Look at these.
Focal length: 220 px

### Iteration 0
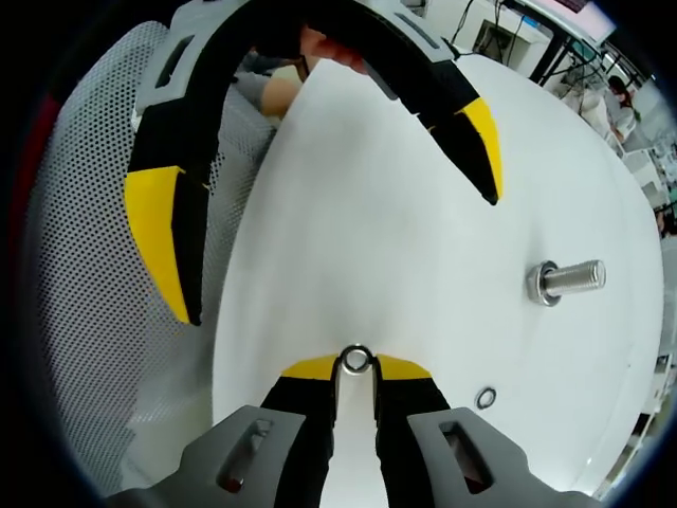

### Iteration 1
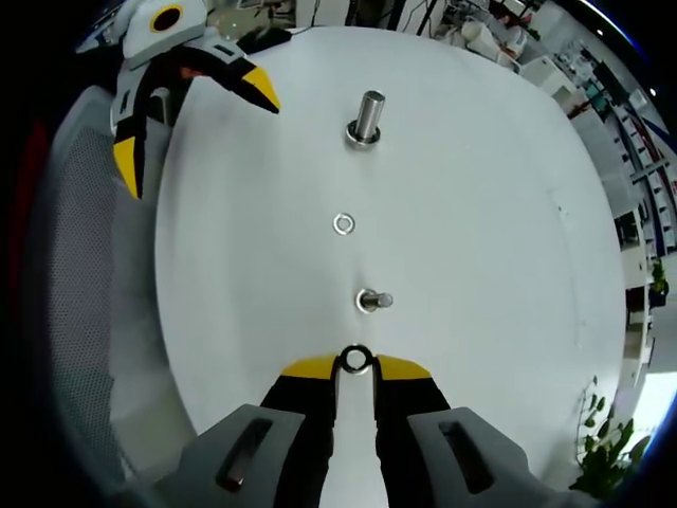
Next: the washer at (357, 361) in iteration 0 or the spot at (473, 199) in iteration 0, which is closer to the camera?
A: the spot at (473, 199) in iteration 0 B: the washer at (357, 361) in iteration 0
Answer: B
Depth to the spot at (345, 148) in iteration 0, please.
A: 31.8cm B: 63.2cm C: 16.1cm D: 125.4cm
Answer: C
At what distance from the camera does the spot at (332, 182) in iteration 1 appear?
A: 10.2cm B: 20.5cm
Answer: B
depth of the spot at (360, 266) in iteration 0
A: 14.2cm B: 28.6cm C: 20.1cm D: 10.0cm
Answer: A
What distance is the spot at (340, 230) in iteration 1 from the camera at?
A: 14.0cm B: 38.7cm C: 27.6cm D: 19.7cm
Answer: D
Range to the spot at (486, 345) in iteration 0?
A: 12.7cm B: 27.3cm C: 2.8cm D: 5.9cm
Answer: A
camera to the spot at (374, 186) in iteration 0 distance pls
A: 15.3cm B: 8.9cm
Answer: A
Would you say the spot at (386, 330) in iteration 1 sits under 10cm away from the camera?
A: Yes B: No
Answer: B
